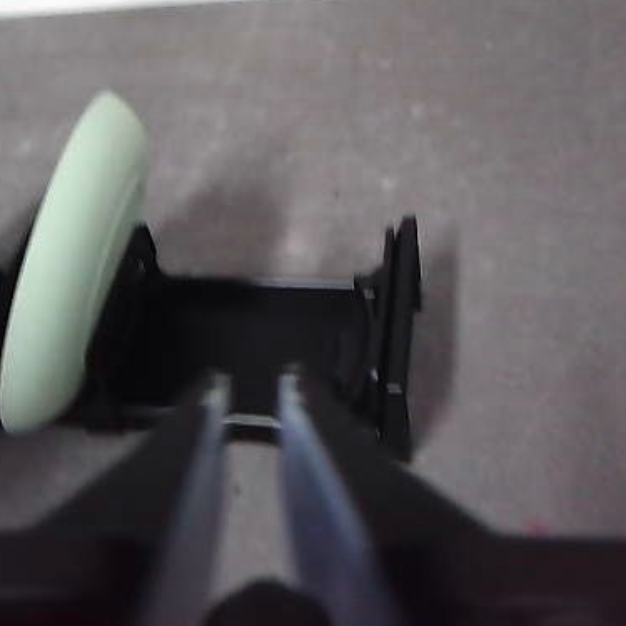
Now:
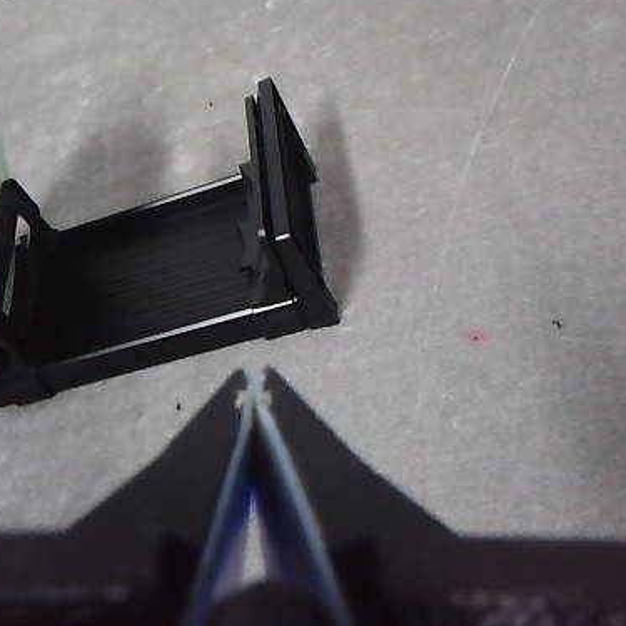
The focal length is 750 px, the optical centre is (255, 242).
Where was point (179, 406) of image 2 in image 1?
[237, 490]
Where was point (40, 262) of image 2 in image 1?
[143, 303]
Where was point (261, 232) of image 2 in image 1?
[373, 373]
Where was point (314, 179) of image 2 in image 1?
[419, 309]
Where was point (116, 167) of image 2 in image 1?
[230, 224]
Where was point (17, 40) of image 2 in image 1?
[164, 58]
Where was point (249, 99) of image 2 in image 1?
[389, 231]
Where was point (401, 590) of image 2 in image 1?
on the gripper
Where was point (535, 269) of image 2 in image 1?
[611, 483]
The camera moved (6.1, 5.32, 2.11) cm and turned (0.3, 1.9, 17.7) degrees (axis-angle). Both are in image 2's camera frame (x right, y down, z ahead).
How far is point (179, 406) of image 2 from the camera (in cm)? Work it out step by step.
Same point in image 1: (237, 490)
Lens distortion: small
Corrected for the turn = (237, 490) rotated by (-0.3, -1.9, -17.7) degrees = (289, 492)
Parallax in x = 289 − 179 = 110 px
Pixels from centre = 289 − 255 = 34 px
Depth = (focal length × move right − pixels from centre × move ahead) / parallax = (750 × 6.1 − 34 × 2.11) / 110 = (4575 − 71.74) / 110 = 4503.26 / 110 = 40.9 cm
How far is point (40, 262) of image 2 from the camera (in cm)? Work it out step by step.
Same point in image 1: (143, 303)
Lens distortion: small
Corrected for the turn = (143, 303) rotated by (-0.3, -1.9, -17.7) degrees = (142, 342)
Parallax in x = 142 − 40 = 102 px
Pixels from centre = 142 − 255 = -113 px
Depth = (focal length × move right − pixels from centre × move ahead) / parallax = (750 × 6.1 − (-113) × 2.11) / 102 = (4575 − (-238.43)) / 102 = 4813.43 / 102 = 47.2 cm
